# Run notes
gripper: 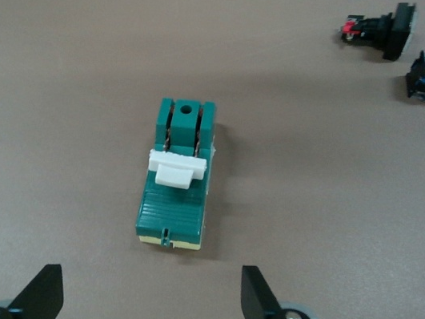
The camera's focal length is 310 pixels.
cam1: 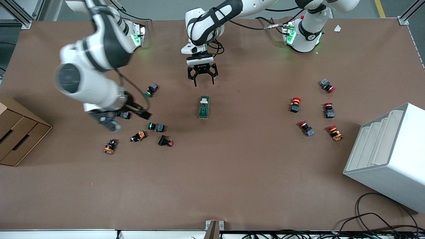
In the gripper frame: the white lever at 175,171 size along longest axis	1.4 inches
